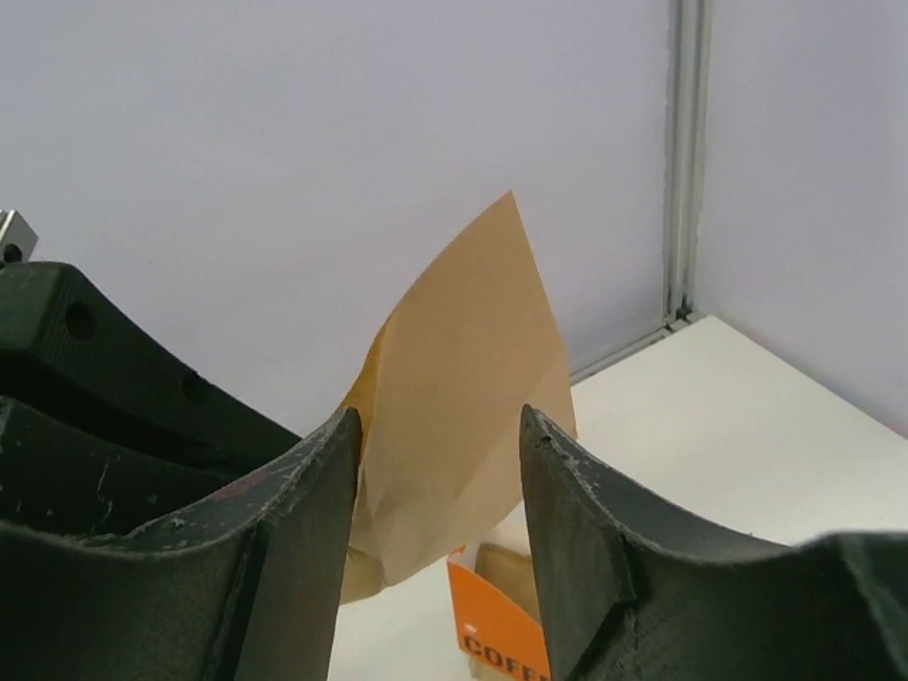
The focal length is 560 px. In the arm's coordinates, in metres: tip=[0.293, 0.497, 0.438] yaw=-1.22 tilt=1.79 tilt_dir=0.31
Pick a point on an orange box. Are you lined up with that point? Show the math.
Orange box: at (500, 634)
Where the gripper would land if lowered vertically: (444, 436)
Offset right in the picture ≈ -0.022 m, ignoring height (the point only appears right of the landing spot because of the viewpoint)
Offset up in the picture ≈ 0.103 m, ignoring height (the point only appears below the landing spot because of the viewpoint)
Picture right, in the arm's axes = (cos(yaw), sin(yaw)) = (cos(-1.22), sin(-1.22)) = (0.344, -0.939)
Picture up, in the arm's axes = (-sin(yaw), cos(yaw)) = (0.939, 0.344)
Move = offset right × picture right + offset up × picture up = -0.022 × (0.344, -0.939) + 0.103 × (0.939, 0.344) = (0.089, 0.056) m
Goal = tip + move = (0.293, 0.497) + (0.089, 0.056) = (0.382, 0.553) m
Distance to move = √(0.089² + 0.056²) = 0.105 m
Lined up (within 0.02 m)? 0.105 ≥ 0.02, so no
